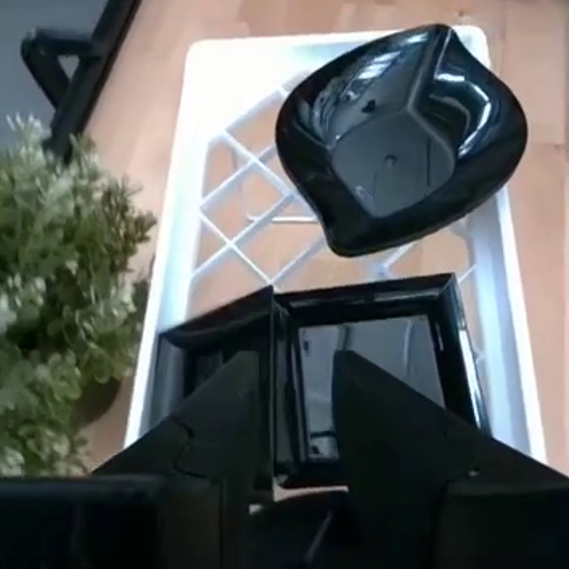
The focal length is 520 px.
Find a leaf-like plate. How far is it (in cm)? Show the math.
Pixel: (402, 135)
Opposite edges: (301, 195), (499, 78)
Size in the image = √((499 - 301)² + (195 - 78)²) = 230 px
Physical size ≈ 7.8 cm
Distance from the camera = focal length × physical size / size in the image = 520 × 7.8 / 230 = 17.6 cm
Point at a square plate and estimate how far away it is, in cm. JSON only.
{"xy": [397, 344], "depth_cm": 16.9}
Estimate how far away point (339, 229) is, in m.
0.182
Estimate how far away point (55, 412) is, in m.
0.196
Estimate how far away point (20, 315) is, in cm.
19.2
